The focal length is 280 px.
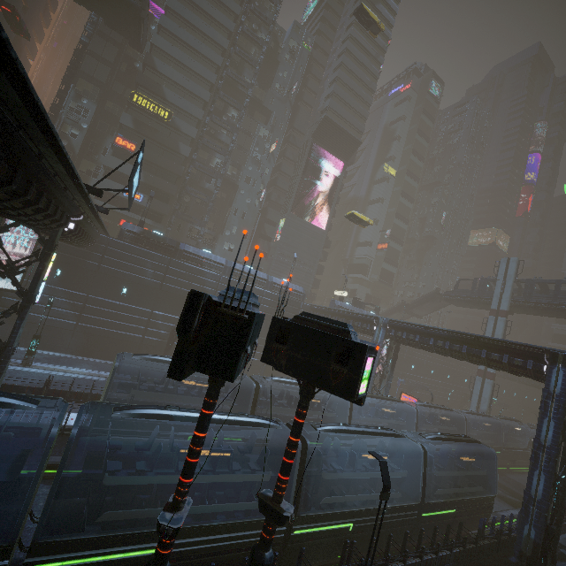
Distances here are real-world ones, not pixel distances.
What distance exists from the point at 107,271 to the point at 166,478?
81.7 feet

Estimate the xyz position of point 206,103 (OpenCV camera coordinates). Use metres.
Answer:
(-11.33, -26.65, 41.91)

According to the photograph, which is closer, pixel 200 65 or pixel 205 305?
pixel 205 305

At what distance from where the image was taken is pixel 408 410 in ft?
85.6

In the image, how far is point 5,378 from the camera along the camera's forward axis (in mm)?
19234

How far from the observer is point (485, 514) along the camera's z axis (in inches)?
716

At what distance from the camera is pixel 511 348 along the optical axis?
1898 centimetres

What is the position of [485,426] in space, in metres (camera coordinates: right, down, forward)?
(22.84, 16.24, 31.98)

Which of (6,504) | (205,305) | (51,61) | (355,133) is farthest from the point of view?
(51,61)

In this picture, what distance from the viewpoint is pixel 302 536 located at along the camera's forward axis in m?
11.2

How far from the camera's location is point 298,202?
241 feet

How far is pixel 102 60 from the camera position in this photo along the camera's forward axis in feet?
120

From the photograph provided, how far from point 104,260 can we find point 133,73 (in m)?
29.4

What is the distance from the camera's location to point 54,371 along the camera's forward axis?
22.5 metres

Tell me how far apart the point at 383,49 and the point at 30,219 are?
6884cm

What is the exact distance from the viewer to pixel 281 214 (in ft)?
173

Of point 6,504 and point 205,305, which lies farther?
point 6,504

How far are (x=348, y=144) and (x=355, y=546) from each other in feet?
188

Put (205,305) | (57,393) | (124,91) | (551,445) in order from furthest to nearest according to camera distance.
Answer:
(124,91), (57,393), (551,445), (205,305)

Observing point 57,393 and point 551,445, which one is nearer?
point 551,445

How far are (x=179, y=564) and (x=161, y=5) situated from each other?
2369 inches

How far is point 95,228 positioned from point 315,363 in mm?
25057

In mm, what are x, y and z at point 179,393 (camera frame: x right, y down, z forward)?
(-5775, 6168, 15727)
